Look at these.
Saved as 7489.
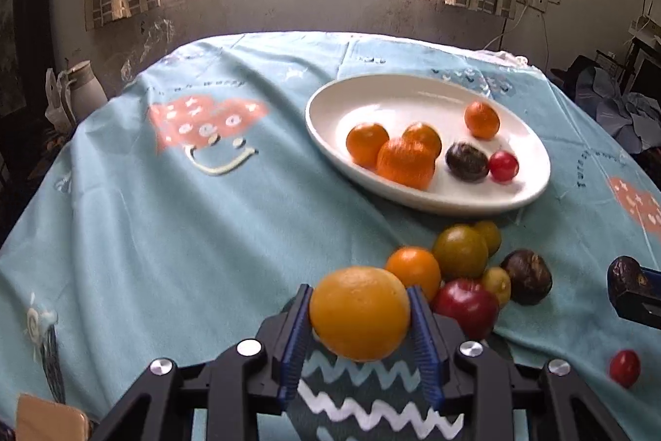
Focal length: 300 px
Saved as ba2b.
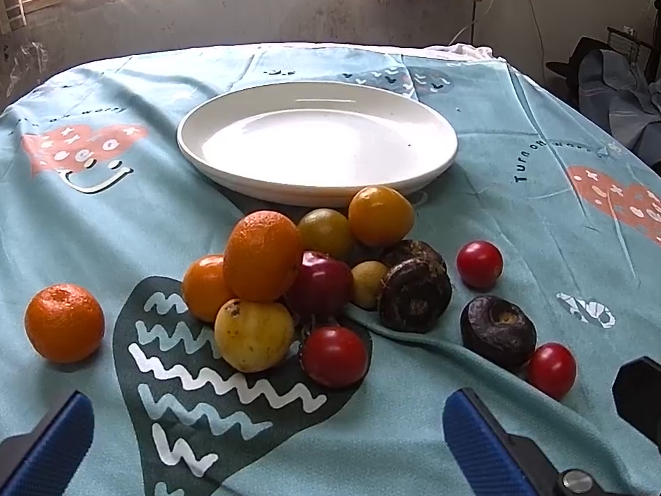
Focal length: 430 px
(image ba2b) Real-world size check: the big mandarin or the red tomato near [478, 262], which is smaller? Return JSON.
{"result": "red tomato"}
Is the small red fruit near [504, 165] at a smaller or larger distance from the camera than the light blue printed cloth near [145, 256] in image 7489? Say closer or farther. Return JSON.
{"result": "farther"}
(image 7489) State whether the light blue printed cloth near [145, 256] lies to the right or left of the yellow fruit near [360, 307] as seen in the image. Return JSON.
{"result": "left"}
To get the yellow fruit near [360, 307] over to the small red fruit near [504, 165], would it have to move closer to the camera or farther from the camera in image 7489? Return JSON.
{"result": "farther"}
